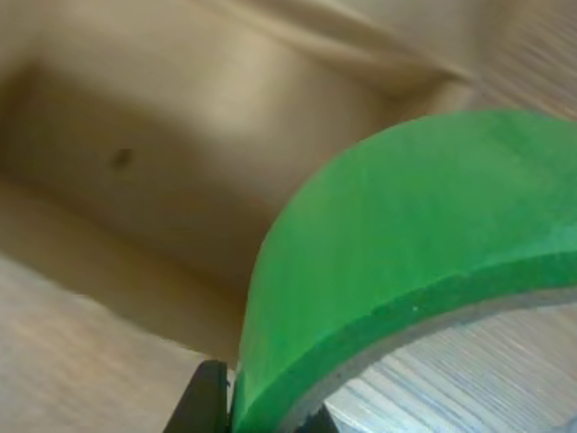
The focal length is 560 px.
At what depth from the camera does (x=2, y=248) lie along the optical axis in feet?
0.677

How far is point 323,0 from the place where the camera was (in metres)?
0.195

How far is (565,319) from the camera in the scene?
310 millimetres

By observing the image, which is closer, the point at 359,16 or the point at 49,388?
the point at 359,16

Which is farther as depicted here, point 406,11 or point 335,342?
point 406,11

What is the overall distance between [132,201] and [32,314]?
88 millimetres

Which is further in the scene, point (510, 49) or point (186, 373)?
point (186, 373)

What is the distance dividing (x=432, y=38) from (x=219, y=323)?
147 millimetres

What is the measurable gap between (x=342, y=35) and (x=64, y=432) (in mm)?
265

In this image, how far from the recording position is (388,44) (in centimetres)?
20.3

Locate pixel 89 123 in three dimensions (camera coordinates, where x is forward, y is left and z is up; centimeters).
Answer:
(29.7, 10.8, 5.0)

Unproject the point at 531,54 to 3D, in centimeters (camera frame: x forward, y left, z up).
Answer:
(29.2, -12.5, 8.4)

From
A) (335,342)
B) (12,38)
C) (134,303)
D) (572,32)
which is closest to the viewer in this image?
(335,342)

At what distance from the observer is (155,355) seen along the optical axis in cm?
31.4

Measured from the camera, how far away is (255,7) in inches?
10.29

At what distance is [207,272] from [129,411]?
9.3cm

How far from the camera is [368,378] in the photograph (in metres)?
0.314

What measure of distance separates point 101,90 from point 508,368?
26.5cm

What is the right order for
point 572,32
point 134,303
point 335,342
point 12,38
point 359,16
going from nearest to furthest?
point 335,342 < point 359,16 < point 134,303 < point 12,38 < point 572,32

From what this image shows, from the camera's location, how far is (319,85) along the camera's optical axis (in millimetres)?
293

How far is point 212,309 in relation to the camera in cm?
26.6

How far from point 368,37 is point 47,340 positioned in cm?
24.0

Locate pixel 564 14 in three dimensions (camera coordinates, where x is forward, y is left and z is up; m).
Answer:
(0.289, -0.141, 0.104)
